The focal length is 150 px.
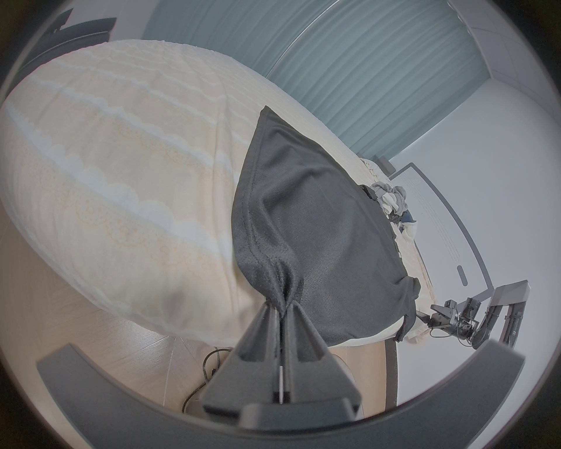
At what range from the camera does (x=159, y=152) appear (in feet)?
0.331

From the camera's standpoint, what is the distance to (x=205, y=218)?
105mm

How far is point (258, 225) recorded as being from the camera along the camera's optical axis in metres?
0.122

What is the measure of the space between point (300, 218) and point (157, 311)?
0.158 m

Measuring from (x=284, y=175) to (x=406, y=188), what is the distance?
5.939 feet

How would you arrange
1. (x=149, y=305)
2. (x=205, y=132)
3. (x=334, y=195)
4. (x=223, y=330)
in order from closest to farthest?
(x=149, y=305)
(x=223, y=330)
(x=205, y=132)
(x=334, y=195)

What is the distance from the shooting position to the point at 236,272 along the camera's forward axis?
10.2cm

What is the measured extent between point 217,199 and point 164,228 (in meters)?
0.046

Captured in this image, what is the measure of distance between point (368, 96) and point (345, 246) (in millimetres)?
1836

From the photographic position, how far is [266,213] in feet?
0.432

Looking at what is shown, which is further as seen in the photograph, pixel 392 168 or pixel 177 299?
pixel 392 168

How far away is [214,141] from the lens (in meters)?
0.150

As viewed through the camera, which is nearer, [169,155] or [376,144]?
[169,155]

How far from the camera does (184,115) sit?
140 mm

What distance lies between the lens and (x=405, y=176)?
1.370 m

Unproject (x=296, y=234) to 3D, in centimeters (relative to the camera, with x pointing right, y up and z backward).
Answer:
(1.7, -1.1, -15.8)

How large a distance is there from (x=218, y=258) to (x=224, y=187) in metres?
0.062

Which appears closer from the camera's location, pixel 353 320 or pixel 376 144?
pixel 353 320

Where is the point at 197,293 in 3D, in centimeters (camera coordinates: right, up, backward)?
(-5.3, -4.4, -8.5)

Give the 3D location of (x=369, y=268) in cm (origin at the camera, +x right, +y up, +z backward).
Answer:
(14.2, -7.0, -21.7)

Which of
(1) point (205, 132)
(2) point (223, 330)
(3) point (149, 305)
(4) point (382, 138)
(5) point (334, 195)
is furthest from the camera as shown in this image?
(4) point (382, 138)

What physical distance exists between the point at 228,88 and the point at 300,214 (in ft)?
1.163

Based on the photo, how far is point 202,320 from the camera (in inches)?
3.43
